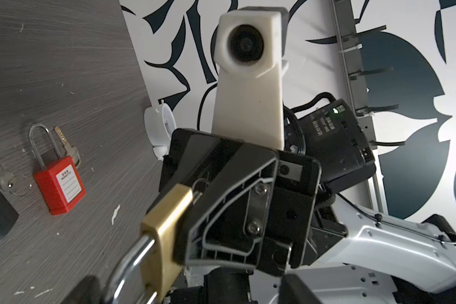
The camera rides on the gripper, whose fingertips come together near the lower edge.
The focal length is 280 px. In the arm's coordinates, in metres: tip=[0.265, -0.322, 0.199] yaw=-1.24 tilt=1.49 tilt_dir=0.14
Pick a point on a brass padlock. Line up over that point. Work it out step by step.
Brass padlock: pixel (165, 236)
Going straight down, the gripper lands at: (141, 303)
Gap right in the image ≈ -0.012 m (measured parallel to the ground, though from here the point appears right of the landing spot)
Gap up in the image ≈ 0.014 m
Image right, in the arm's axes = (cos(yaw), sin(yaw)) = (cos(-1.24), sin(-1.24)) = (0.325, -0.946)
Image up, in the arm's axes = (-sin(yaw), cos(yaw)) = (0.946, 0.325)
Move = gap right × image right + gap up × image up = -0.012 × (0.325, -0.946) + 0.014 × (0.946, 0.325) = (0.009, 0.016) m
New position = tip + move = (0.265, -0.322) + (0.009, 0.016) = (0.274, -0.306) m
Distance to move = √(0.009² + 0.016²) = 0.018 m
Lined up to begin with (within 0.02 m)? 0.018 < 0.02, so yes
